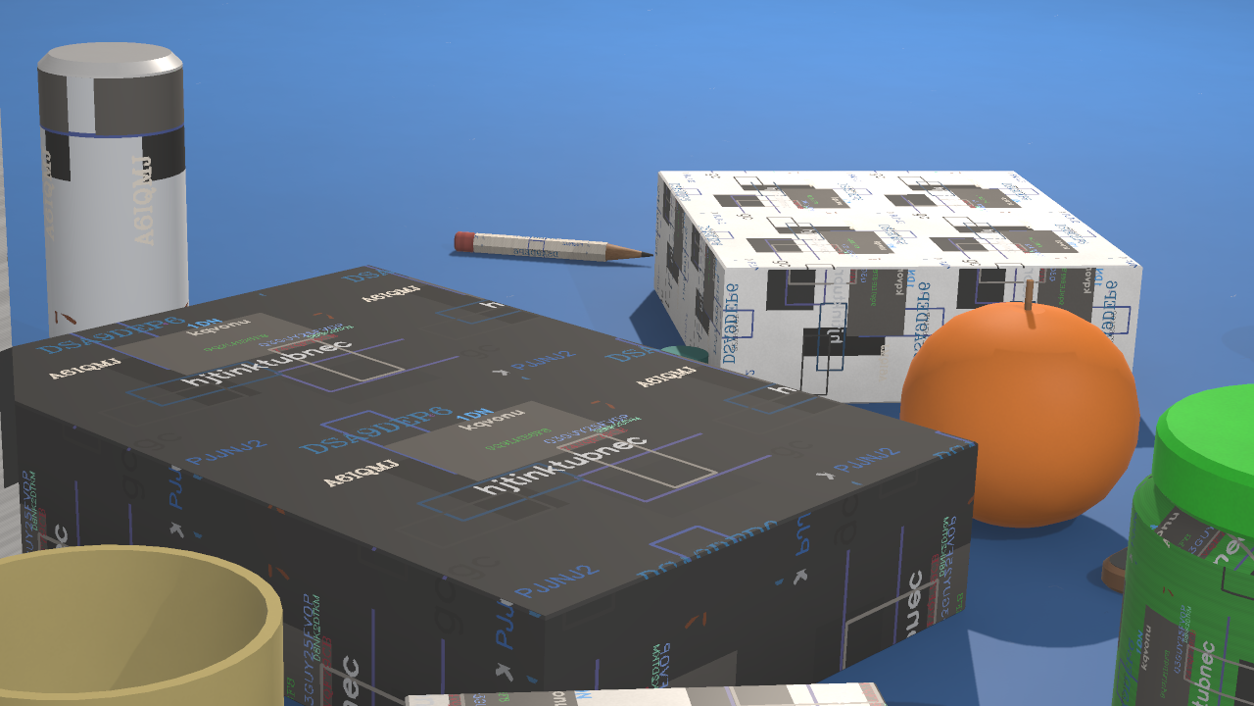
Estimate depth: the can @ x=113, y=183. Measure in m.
0.845 m.
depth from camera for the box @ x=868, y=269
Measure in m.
0.896 m.
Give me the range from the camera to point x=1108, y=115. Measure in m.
1.508 m.
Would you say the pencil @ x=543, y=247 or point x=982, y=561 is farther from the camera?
The pencil @ x=543, y=247.
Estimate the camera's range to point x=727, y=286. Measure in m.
0.890 m.
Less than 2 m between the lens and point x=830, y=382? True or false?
True.
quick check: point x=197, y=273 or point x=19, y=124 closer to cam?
Point x=197, y=273.
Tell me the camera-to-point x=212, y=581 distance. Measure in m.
0.500 m.
